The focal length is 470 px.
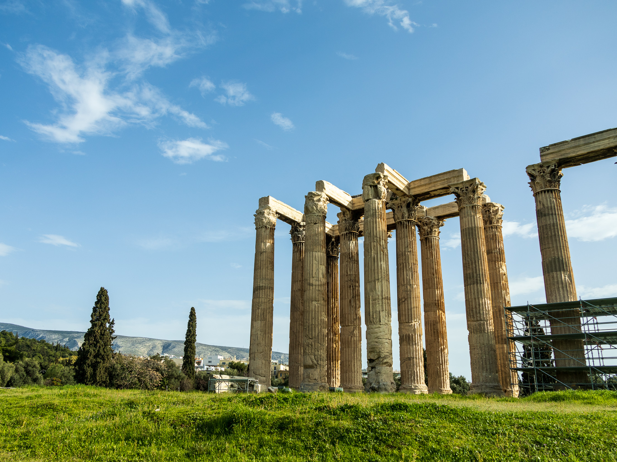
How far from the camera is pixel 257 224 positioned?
3421cm

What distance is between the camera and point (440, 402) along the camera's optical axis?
20.7 meters

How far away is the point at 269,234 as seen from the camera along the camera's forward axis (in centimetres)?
3393

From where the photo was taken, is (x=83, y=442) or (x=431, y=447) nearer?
(x=431, y=447)

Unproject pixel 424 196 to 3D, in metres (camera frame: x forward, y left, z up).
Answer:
(33.00, -8.28, 2.42)

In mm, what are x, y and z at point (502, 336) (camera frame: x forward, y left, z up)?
(32110, -13466, -7352)

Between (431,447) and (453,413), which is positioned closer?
(431,447)

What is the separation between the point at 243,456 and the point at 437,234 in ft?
87.0

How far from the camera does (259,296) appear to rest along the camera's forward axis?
32886 mm

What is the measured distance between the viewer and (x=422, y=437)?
13.7 metres

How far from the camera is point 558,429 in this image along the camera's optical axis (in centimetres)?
1324

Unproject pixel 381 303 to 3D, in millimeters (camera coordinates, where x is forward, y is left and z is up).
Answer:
(26801, -4195, -4191)

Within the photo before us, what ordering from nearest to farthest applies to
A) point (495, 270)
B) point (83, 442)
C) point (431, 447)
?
point (431, 447) → point (83, 442) → point (495, 270)

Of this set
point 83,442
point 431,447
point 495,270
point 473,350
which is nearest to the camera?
point 431,447

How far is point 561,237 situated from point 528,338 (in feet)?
20.9

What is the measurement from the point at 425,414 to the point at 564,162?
20.7 metres

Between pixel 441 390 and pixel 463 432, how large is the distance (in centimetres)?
1806

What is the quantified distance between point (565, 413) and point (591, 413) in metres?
0.90

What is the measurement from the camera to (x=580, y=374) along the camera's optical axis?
25.7m

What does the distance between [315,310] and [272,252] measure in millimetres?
6454

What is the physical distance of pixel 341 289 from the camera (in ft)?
112

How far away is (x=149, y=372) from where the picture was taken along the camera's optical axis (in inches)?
2520

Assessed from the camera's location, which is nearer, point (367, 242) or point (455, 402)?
point (455, 402)
